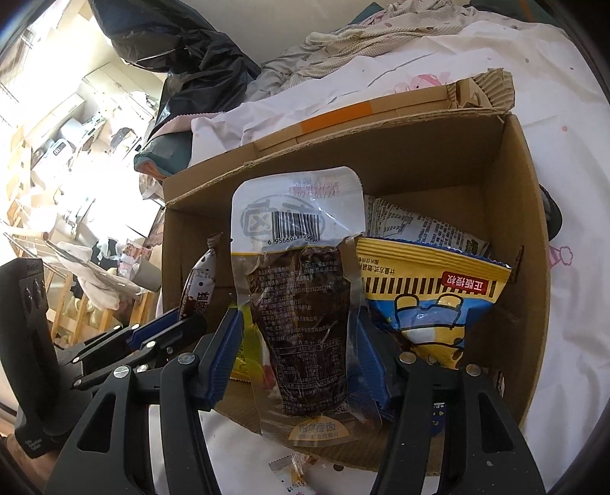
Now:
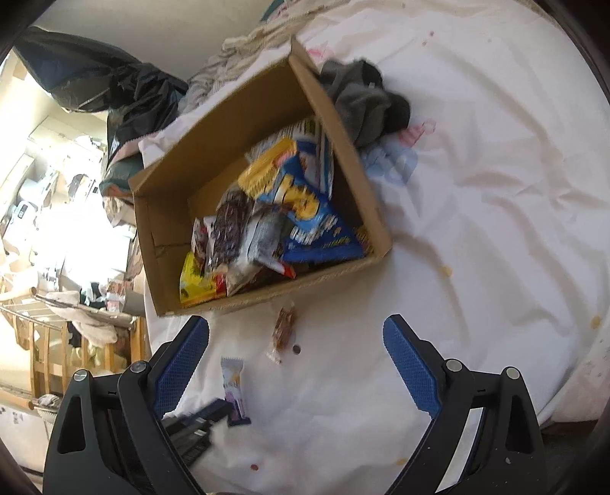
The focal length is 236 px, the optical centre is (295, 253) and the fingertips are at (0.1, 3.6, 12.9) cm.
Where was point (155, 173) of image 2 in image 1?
[203, 192]
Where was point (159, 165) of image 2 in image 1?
[212, 185]
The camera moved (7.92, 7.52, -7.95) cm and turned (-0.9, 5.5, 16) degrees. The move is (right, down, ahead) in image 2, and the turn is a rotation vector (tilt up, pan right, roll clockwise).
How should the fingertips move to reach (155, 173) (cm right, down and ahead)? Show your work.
Match in image 1: (203, 192)
Lens distortion: too large to triangulate
Depth ≈ 25.6 cm
Right of the camera ≈ -18.4 cm
Down from the camera ≈ -10.5 cm
Offset = (right, down, depth) - fingertips = (-18.4, -10.5, 25.6) - (0.1, 3.6, 12.9) = (-18.5, -14.1, 12.7) cm
Between the fingers? no
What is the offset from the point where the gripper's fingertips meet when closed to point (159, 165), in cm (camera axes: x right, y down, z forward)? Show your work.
Match in image 1: (212, 185)
Lens distortion: too large to triangulate
Depth ≈ 24.4 cm
Right of the camera ≈ -17.0 cm
Down from the camera ≈ -11.0 cm
Offset = (right, down, depth) - fingertips = (-17.0, -11.0, 24.4) - (0.1, 3.6, 12.9) = (-17.1, -14.6, 11.5) cm
Between the fingers? no
